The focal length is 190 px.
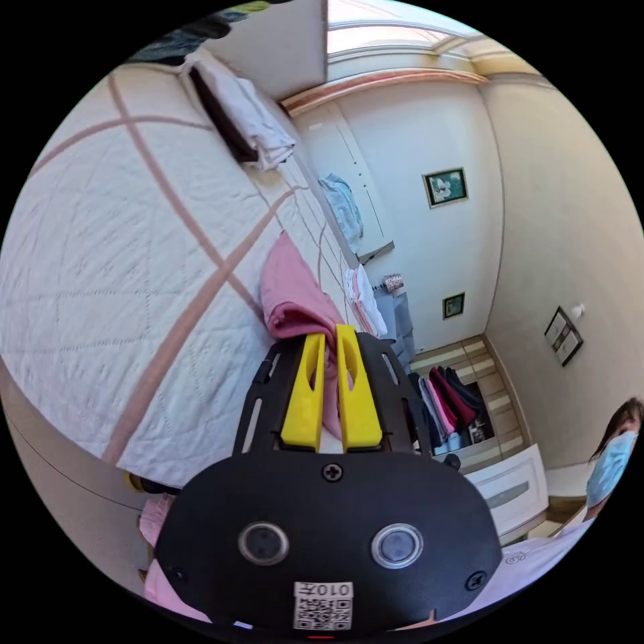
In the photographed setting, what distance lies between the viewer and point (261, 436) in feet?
0.201

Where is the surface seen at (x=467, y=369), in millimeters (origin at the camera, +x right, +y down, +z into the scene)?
(3137, 922, 3361)

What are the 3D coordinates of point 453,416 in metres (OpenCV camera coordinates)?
(0.565, 0.388, 0.650)

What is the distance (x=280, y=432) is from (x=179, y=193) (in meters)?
0.189

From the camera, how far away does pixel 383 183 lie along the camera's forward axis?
67.34 inches

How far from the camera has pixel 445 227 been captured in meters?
2.011

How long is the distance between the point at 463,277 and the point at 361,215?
200.0 centimetres

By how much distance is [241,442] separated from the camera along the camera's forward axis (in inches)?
2.37

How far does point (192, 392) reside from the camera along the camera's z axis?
0.100 metres

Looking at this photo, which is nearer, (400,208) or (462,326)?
(400,208)

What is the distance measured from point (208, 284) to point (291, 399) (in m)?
0.111

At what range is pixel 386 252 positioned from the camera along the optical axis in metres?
2.362

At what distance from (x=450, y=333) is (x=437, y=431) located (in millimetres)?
3710

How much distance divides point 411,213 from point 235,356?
2.588 meters

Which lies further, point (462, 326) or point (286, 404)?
point (462, 326)

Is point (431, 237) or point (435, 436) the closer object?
point (435, 436)

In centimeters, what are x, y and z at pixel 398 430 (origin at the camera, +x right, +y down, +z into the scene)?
(2.8, 3.9, 6.2)

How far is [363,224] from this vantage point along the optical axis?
6.701ft

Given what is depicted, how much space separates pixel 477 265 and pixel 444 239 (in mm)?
872

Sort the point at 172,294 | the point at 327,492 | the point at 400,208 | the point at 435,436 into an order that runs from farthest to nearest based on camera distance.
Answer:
the point at 400,208 > the point at 435,436 > the point at 172,294 > the point at 327,492

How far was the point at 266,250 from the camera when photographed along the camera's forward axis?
22.6 centimetres

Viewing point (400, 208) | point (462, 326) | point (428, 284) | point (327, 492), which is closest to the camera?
point (327, 492)

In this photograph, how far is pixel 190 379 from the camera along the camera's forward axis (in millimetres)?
101
